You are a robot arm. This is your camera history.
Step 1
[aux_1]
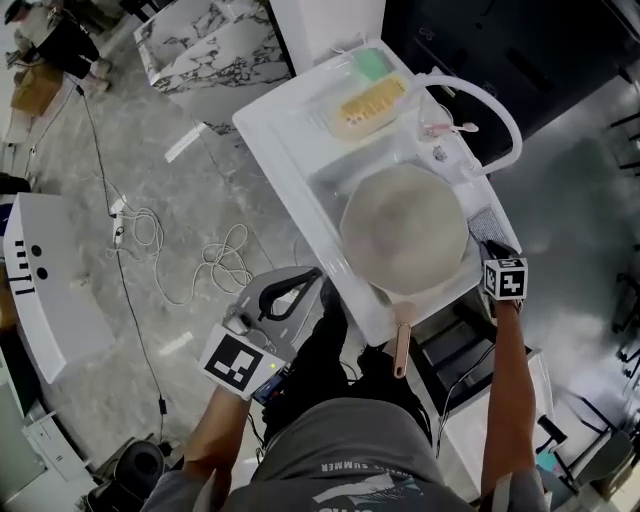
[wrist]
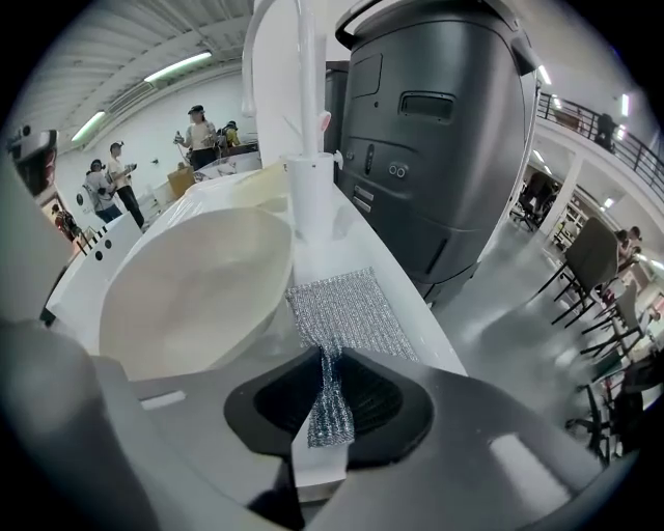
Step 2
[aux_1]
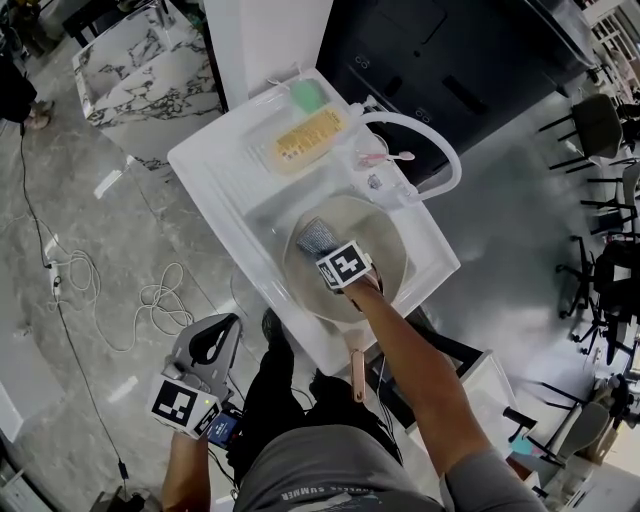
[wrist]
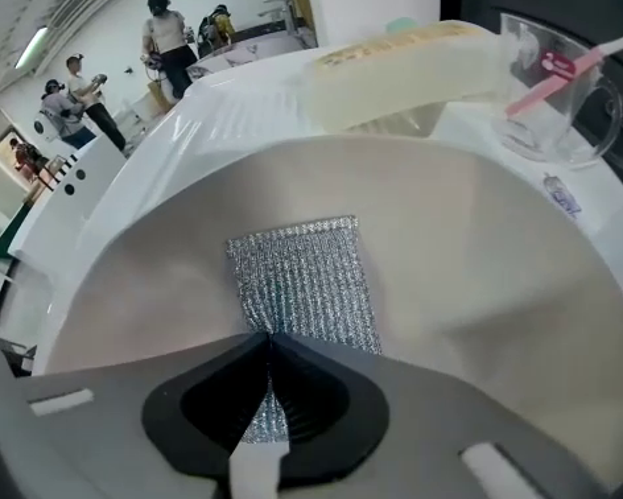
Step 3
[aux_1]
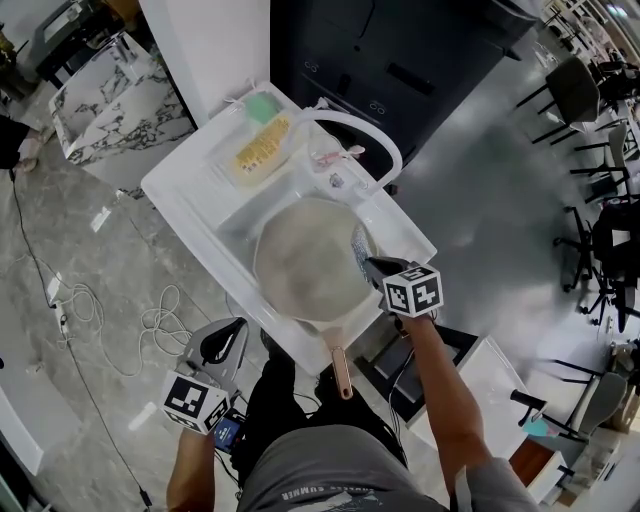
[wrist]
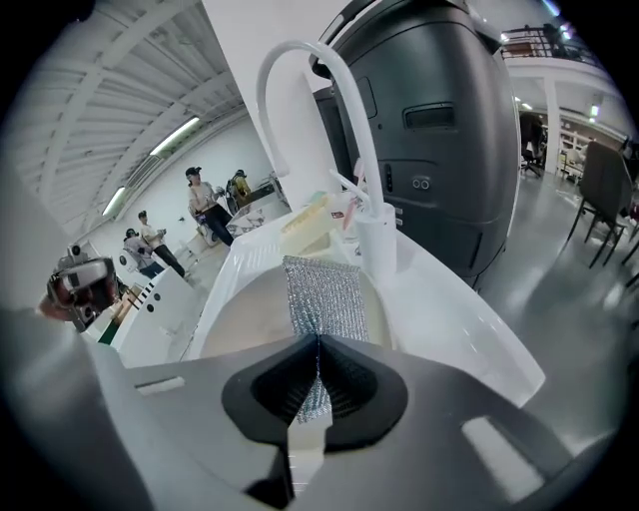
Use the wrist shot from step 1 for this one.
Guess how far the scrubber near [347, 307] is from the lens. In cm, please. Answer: Approximately 13.4 centimetres.
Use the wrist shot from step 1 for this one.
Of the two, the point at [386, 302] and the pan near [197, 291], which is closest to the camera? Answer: I'd say the point at [386, 302].
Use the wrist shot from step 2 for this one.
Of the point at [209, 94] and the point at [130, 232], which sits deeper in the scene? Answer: Probably the point at [209, 94].
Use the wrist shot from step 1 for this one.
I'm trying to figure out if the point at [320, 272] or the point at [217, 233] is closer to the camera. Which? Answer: The point at [320, 272] sits closer.
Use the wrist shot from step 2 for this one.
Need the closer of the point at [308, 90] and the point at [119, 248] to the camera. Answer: I'd say the point at [119, 248].
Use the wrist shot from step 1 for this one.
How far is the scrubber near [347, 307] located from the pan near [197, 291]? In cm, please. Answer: It's about 23.9 centimetres.
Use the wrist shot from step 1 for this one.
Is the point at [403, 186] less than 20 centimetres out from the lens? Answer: No.
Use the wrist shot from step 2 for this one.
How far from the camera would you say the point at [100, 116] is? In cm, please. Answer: Roughly 146.8 centimetres.
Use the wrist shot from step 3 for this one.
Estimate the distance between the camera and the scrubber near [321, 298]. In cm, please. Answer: Its depth is about 12.3 centimetres.
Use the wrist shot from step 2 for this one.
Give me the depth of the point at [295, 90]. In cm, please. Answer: Maybe 25.4 centimetres.
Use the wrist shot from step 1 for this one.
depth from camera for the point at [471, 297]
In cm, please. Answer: The camera is 72.8 centimetres from the point at [471, 297].
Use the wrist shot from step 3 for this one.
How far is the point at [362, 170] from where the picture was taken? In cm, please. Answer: Around 21.1 centimetres.
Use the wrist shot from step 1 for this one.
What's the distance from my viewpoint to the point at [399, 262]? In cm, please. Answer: Somewhere near 43.3 centimetres.
